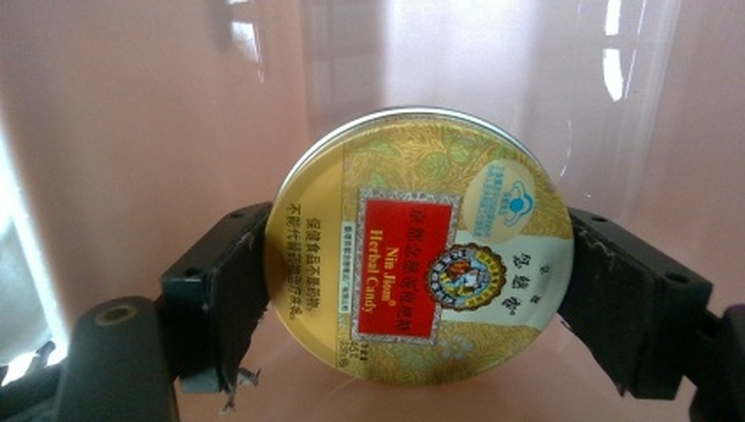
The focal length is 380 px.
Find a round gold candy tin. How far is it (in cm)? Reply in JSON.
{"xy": [417, 255], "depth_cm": 8.3}
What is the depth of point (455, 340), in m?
0.091
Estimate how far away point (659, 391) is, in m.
0.069
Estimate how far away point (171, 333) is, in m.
0.068
